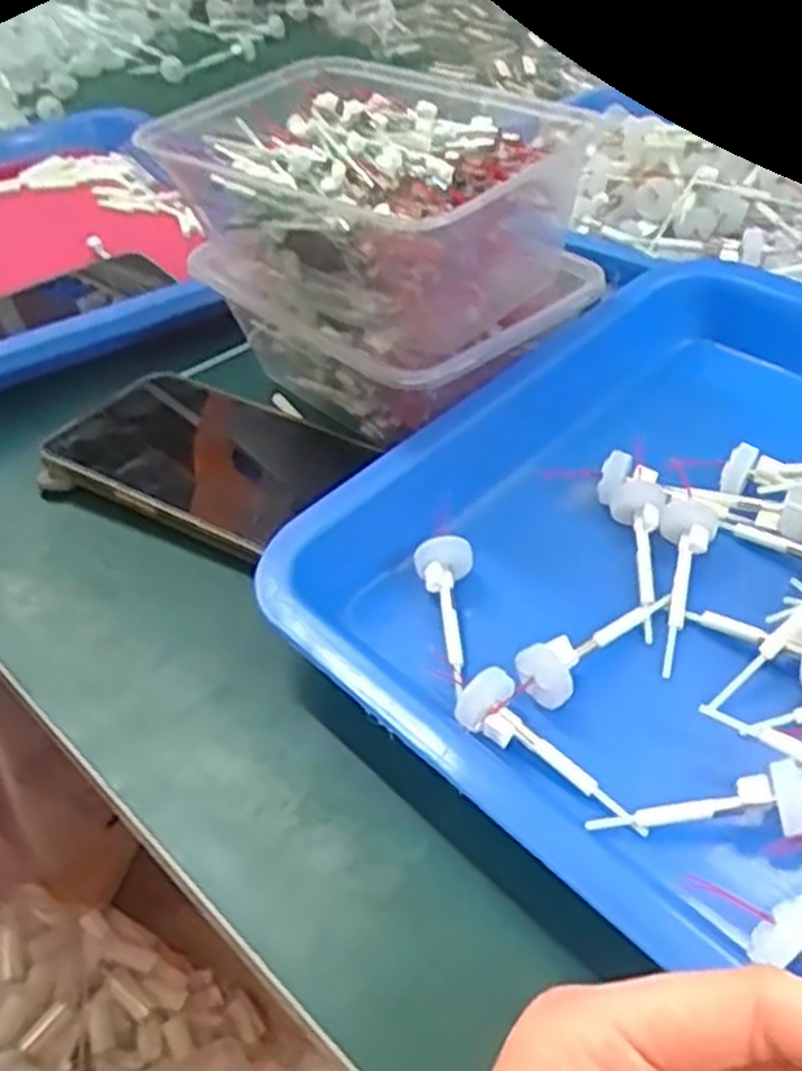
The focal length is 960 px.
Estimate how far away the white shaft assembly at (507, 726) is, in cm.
29.4
